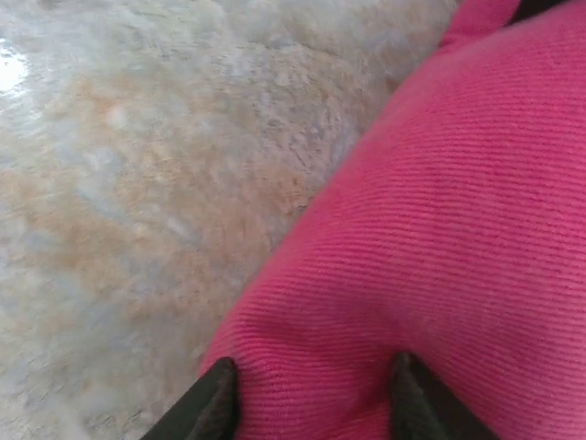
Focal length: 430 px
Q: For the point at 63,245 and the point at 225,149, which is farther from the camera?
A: The point at 225,149.
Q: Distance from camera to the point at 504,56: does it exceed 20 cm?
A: No.
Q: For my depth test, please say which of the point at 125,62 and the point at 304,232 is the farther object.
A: The point at 125,62.
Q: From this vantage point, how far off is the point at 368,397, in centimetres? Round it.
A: 9 cm.
